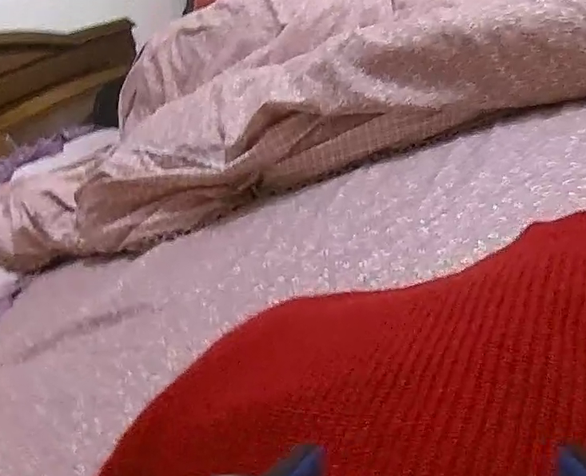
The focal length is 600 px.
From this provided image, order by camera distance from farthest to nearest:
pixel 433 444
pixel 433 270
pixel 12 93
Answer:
pixel 12 93 > pixel 433 270 > pixel 433 444

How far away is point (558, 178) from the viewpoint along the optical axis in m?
0.51

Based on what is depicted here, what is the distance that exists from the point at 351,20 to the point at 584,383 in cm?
115.9

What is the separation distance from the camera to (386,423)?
177 mm

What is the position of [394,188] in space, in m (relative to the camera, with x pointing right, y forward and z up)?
(0.110, 0.646, 0.055)

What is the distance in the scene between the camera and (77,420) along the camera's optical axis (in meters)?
0.46

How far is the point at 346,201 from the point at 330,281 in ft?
0.61

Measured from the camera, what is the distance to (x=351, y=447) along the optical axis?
0.564 feet

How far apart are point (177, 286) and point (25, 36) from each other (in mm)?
1570

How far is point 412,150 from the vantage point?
0.75m

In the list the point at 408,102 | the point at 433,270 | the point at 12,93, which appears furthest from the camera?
the point at 12,93

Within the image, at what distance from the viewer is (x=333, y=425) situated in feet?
0.59

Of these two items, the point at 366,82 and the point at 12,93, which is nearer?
the point at 366,82

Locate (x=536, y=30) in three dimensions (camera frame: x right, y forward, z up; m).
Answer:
(0.280, 0.649, 0.260)

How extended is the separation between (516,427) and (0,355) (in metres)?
0.74

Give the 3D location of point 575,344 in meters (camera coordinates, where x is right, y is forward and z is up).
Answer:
(0.099, 0.191, -0.037)

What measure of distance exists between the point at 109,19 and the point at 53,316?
72.21 inches

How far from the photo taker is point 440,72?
71.0cm

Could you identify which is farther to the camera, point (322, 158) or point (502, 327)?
point (322, 158)

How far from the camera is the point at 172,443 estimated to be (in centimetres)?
19.7

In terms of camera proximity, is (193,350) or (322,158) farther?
(322,158)

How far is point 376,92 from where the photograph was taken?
73.3 cm

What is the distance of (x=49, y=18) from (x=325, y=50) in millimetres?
1630
